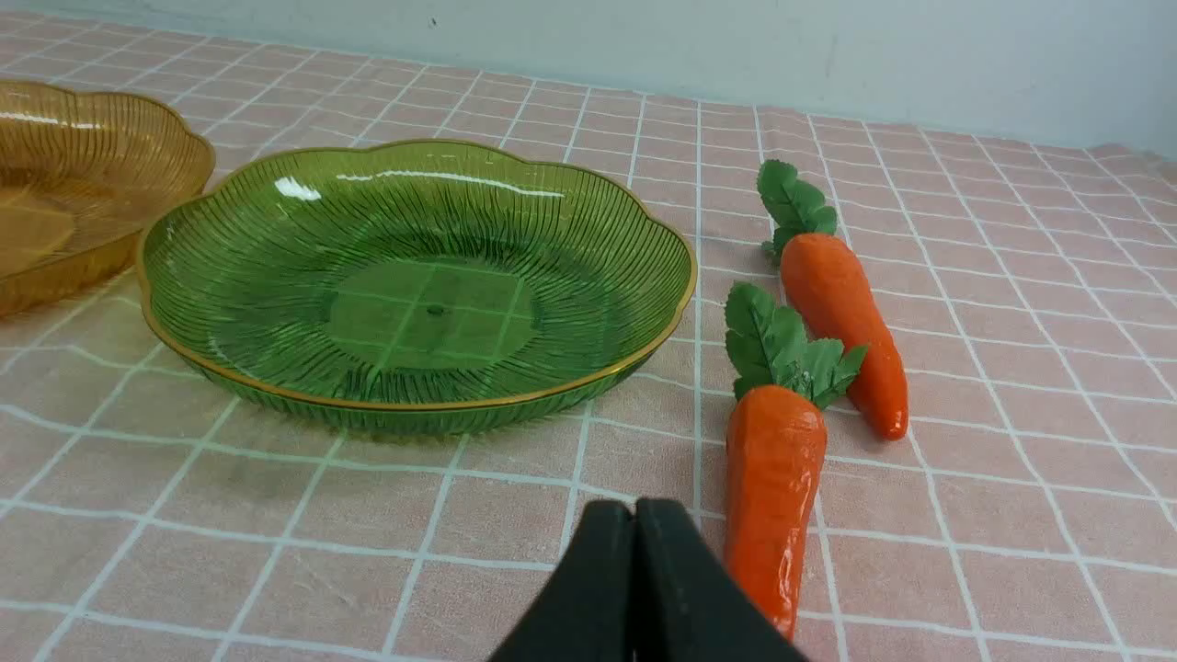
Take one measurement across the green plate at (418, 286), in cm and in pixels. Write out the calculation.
Physical size: about 24.1 cm
Opposite edges: (142, 306), (695, 269)
Size in the image = sqrt((695 - 142)^2 + (306 - 269)^2) = 554 px
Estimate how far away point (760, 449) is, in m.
0.312
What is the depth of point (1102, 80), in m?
0.720
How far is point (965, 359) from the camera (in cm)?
44.4
